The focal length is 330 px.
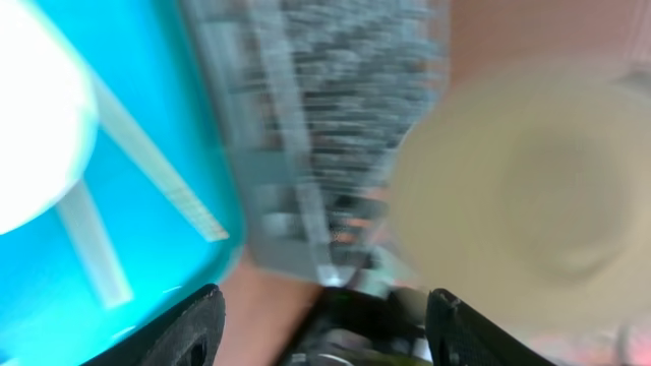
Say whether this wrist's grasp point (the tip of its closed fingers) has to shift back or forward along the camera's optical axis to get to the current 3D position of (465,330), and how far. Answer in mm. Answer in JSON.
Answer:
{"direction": "back", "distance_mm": 24}

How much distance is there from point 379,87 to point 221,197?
313mm

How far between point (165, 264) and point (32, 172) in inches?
5.18

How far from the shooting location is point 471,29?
724mm

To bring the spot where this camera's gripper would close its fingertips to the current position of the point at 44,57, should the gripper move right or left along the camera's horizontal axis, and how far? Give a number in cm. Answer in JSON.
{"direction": "left", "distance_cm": 14.0}

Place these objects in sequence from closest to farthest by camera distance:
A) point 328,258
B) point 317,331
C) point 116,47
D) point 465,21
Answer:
point 116,47, point 328,258, point 317,331, point 465,21

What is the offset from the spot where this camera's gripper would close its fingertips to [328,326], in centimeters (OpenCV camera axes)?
(0.3, 17.0, 37.6)

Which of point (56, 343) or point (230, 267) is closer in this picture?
point (56, 343)

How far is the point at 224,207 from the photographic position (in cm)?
32.4

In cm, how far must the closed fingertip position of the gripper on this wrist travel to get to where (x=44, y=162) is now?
17.6

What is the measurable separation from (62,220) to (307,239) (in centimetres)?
18.6

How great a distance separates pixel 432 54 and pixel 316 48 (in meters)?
0.285

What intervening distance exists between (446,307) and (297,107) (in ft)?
0.658

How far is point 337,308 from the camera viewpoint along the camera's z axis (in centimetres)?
48.2

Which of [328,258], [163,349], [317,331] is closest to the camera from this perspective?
[163,349]

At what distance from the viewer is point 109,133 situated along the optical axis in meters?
0.233

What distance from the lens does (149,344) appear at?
0.197 ft

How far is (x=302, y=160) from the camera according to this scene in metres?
0.271

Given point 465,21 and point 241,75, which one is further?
point 465,21

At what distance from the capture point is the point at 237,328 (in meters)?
0.365

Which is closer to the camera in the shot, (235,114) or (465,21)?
(235,114)

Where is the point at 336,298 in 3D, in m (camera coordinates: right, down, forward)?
(0.015, 0.172, 0.497)

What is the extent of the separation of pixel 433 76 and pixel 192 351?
2.029 ft

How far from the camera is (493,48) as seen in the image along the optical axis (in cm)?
72.1

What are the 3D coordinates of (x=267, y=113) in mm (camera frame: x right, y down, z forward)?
(-48, -57, 267)

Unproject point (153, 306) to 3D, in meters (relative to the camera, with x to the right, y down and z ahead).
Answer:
(-0.145, 0.102, 0.274)

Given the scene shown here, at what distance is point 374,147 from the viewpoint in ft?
1.660
